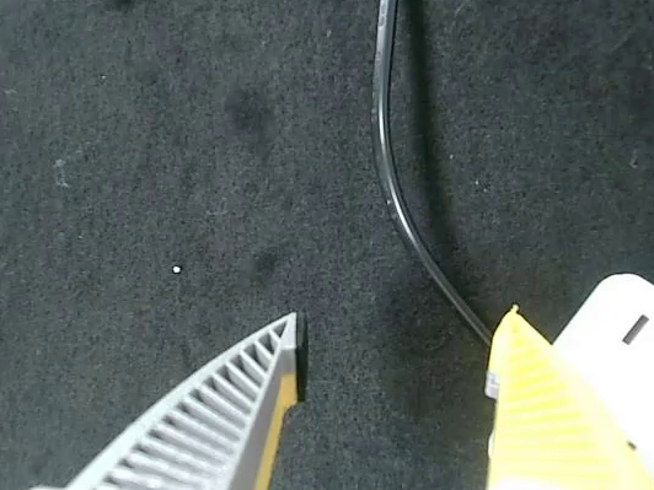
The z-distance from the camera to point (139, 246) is 17.3 centimetres.
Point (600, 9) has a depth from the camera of 13.8 centimetres.
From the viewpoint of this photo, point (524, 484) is 8.0 centimetres away.
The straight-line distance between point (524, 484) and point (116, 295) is 13.4 centimetres.
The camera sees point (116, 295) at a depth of 17.4 centimetres.
